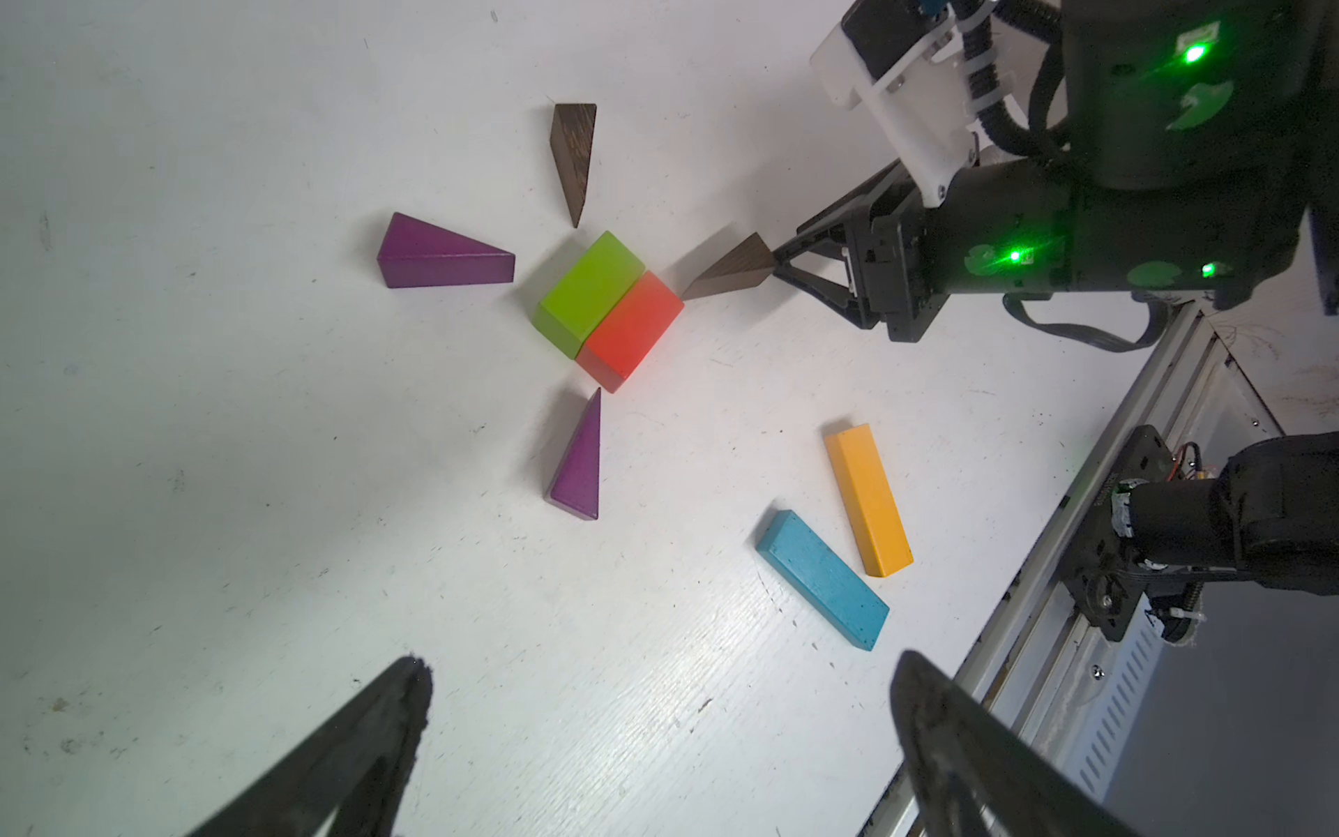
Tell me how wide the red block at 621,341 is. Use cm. 2.9 cm
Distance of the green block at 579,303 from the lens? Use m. 0.250 m
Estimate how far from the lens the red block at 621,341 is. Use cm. 25.4 cm
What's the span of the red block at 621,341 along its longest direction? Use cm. 6.4 cm
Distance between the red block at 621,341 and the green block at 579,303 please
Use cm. 2.9 cm
